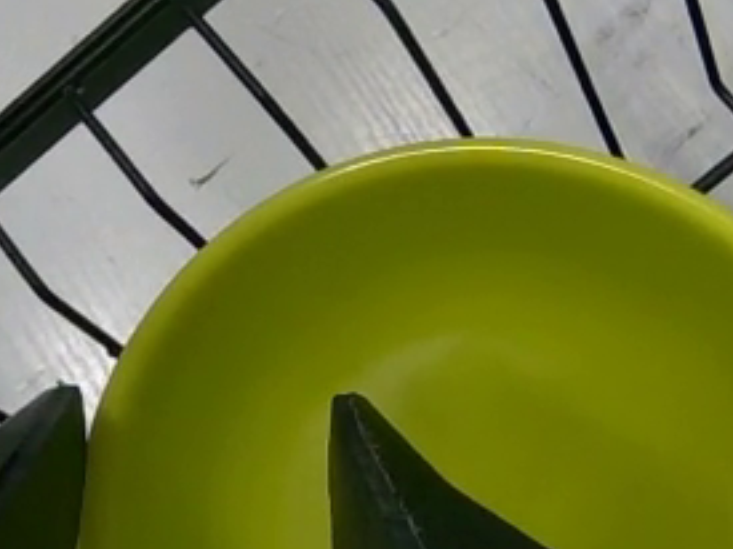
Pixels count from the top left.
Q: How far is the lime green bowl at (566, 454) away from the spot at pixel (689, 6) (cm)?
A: In the real scene, the lime green bowl at (566, 454) and the spot at pixel (689, 6) are separated by 20.0 centimeters, point to point.
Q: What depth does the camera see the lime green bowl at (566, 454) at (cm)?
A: The camera is separated from the lime green bowl at (566, 454) by 16.4 centimeters.
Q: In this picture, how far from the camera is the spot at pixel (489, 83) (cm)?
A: The range from the camera to the spot at pixel (489, 83) is 32.7 centimeters.
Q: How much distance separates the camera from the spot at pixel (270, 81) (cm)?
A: From the lens, the spot at pixel (270, 81) is about 33.8 centimeters away.
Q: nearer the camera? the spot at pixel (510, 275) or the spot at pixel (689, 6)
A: When the spot at pixel (510, 275) and the spot at pixel (689, 6) are compared by distance to the camera, the closer is the spot at pixel (510, 275).
